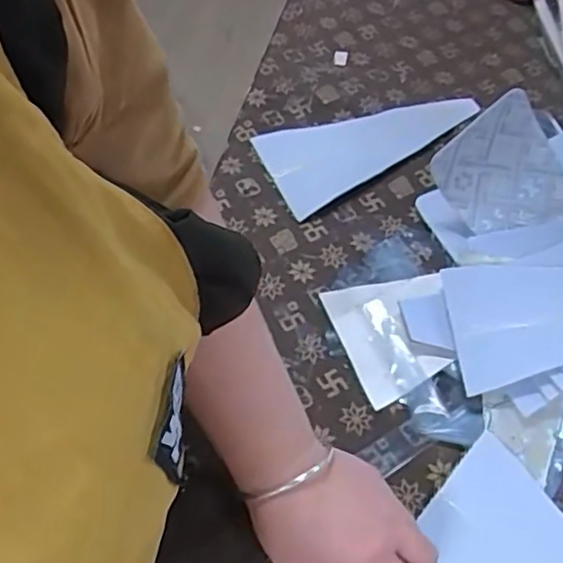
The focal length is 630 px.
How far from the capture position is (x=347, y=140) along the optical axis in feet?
2.016

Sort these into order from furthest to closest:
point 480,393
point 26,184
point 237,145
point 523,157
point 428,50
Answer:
point 428,50, point 237,145, point 523,157, point 480,393, point 26,184

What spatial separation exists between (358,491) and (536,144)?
0.358 m

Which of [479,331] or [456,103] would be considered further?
[456,103]

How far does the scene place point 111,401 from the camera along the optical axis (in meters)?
0.189

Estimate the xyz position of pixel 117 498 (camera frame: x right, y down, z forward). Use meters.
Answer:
(-0.048, 0.064, 0.187)

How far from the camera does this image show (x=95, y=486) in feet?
0.591

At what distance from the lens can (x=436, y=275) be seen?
0.537 meters

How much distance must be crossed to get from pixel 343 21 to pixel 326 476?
534mm

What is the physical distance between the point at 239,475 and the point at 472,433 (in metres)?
0.199

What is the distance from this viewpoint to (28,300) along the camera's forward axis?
0.172m

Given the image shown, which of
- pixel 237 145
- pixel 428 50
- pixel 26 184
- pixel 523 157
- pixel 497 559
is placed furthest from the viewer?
pixel 428 50

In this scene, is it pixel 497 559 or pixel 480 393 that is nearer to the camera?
pixel 497 559

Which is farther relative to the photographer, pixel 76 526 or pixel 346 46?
pixel 346 46

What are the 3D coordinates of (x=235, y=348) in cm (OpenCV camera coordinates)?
(-2.7, 4.0, 37.3)

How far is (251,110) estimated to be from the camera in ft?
2.103

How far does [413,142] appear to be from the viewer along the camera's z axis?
61.0cm

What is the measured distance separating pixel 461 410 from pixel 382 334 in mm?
85

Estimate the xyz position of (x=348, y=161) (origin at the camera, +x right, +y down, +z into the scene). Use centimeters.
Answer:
(6.5, -11.5, 59.7)

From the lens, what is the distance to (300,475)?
0.375 metres

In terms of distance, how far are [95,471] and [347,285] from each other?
384 millimetres

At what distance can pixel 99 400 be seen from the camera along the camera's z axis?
186 mm

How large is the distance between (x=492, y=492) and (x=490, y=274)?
172mm
